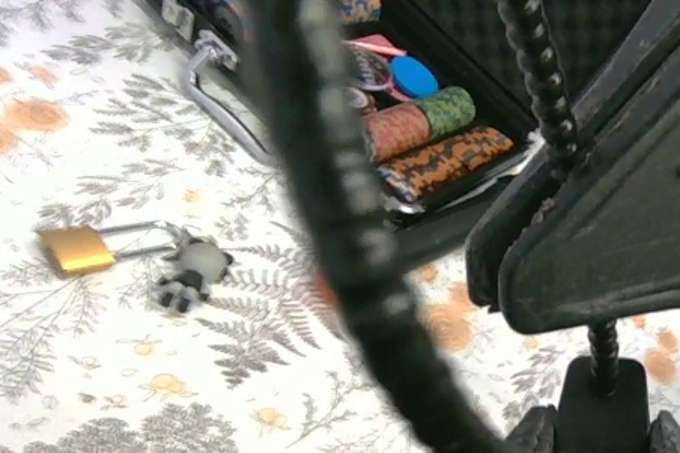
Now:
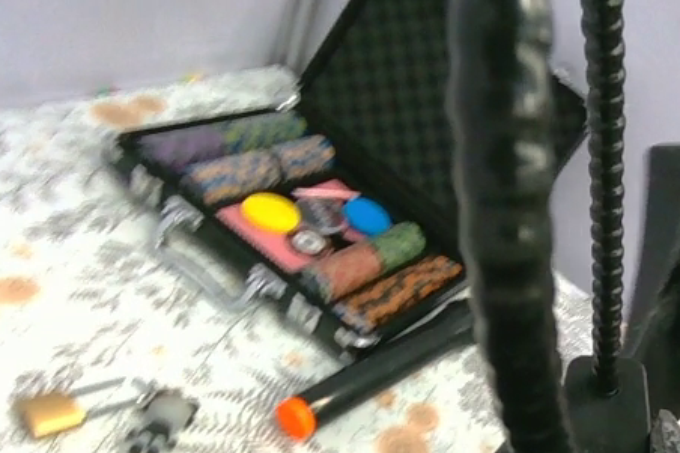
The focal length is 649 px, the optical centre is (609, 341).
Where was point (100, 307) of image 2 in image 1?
[129, 144]
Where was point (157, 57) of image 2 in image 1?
out of view
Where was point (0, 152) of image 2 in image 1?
out of view
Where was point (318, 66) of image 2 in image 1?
out of view
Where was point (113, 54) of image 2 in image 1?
out of view
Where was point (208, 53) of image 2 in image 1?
out of view
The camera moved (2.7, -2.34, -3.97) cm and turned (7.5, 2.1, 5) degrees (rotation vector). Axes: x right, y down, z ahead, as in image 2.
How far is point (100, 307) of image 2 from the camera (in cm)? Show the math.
Same point in image 1: (129, 144)
Lens distortion: too large to triangulate
Depth by eye ≈ 49.2 cm
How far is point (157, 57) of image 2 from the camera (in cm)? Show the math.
Same point in image 1: out of view, so can't triangulate
Depth by eye ≈ 68.9 cm
